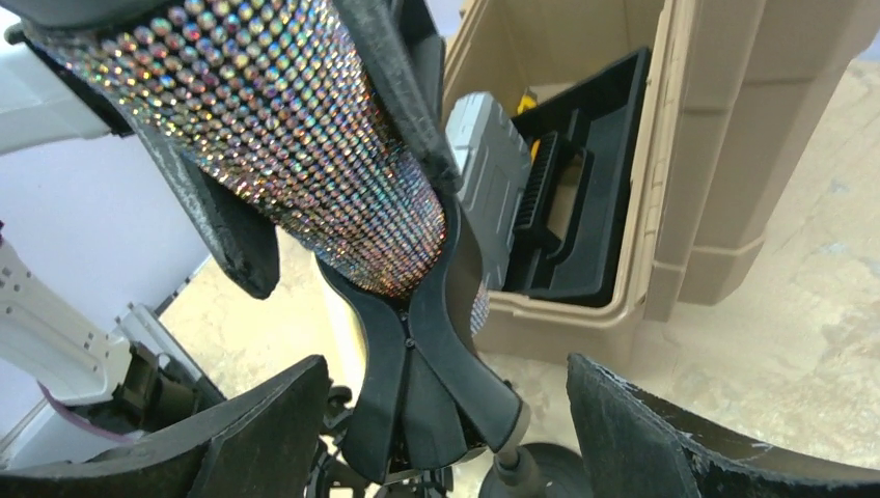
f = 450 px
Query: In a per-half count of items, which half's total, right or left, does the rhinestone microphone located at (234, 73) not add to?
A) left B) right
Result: B) right
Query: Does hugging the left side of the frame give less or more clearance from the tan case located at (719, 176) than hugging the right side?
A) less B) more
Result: B) more
